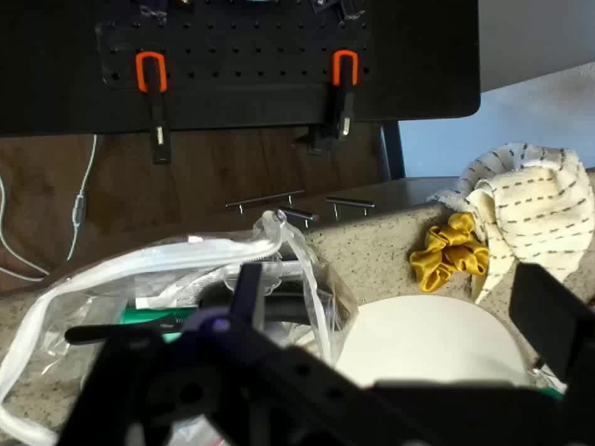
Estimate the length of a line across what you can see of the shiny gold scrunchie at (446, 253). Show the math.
Actual span ≈ 9.0 cm
Opposite edges: (409, 263), (480, 241)
Apparent span = sqrt((480 - 409)^2 + (263 - 241)^2) = 74 px
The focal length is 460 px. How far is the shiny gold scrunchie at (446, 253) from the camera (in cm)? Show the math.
Depth = focal length * actual span / apparent span = 460 * 9.0 / 74 = 55.9 cm
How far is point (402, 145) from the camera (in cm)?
133.3
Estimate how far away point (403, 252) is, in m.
0.55
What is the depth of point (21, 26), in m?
0.45
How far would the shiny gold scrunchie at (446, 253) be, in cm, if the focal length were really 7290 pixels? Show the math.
Depth = focal length * actual span / apparent span = 7290 * 9.0 / 74 = 886.6 cm
